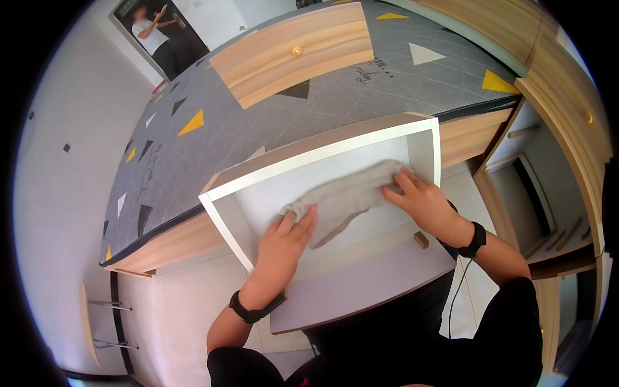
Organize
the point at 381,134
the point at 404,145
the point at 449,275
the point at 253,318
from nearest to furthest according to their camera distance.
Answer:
the point at 381,134
the point at 253,318
the point at 404,145
the point at 449,275

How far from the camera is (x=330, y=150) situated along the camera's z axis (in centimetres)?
23.7

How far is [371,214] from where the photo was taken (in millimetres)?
436

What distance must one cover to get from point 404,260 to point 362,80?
419mm

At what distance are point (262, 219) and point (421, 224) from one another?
0.28 meters

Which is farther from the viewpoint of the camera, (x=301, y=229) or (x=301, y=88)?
(x=301, y=88)

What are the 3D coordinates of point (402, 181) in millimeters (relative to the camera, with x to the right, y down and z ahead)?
(142, -43, 304)

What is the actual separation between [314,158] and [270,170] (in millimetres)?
56

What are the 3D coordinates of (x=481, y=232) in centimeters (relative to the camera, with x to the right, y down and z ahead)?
(27.2, 4.1, 24.1)

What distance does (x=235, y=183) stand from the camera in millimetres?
238

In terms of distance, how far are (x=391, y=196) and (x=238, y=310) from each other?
0.32m

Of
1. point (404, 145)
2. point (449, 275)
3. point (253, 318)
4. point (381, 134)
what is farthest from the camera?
point (449, 275)

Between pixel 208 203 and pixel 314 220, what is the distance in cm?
18.9

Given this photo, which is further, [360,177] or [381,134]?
[360,177]

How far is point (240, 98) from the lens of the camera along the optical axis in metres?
0.44

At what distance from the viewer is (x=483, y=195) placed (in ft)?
1.85

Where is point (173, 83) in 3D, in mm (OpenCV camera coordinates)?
(-1067, -931, 971)

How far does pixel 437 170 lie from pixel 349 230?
232 mm

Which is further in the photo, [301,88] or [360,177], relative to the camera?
[301,88]

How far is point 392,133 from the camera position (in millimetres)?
239

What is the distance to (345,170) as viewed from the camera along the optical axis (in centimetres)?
34.4

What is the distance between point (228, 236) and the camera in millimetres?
280

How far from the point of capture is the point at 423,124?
0.24 m
